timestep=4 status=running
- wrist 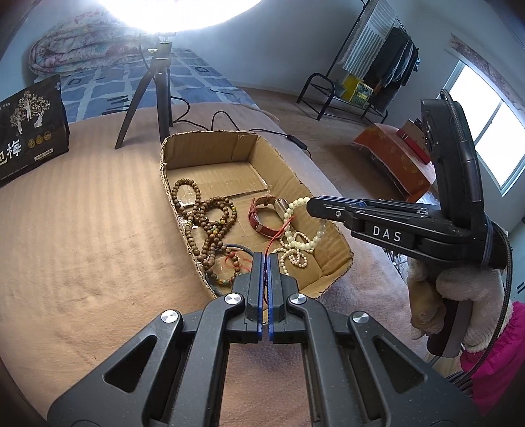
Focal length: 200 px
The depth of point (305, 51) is 152.0 cm.
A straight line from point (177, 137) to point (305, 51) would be 197.3 cm long.
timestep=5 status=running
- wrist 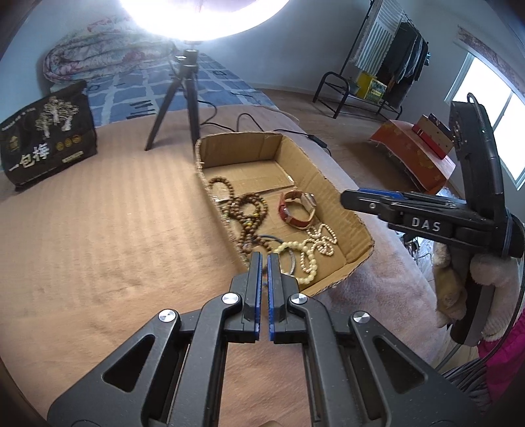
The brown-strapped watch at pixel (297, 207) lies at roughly 32.6 cm from the camera.
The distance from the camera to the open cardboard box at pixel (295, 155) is 34.4 cm.
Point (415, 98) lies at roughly 187.3 cm from the camera.
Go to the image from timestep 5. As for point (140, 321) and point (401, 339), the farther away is point (401, 339).
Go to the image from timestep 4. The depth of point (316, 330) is 6.1 cm.
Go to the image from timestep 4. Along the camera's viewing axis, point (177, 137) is 25.7 cm out.
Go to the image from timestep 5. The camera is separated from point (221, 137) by 30.4 cm.
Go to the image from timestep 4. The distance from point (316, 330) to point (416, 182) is 158.1 cm.
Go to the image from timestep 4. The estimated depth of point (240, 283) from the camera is 9.2 cm.
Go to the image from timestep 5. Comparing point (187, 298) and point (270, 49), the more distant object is point (270, 49).
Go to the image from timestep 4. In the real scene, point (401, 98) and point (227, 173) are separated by 297.7 cm, point to point.
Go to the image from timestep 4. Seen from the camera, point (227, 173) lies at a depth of 32.5 cm.
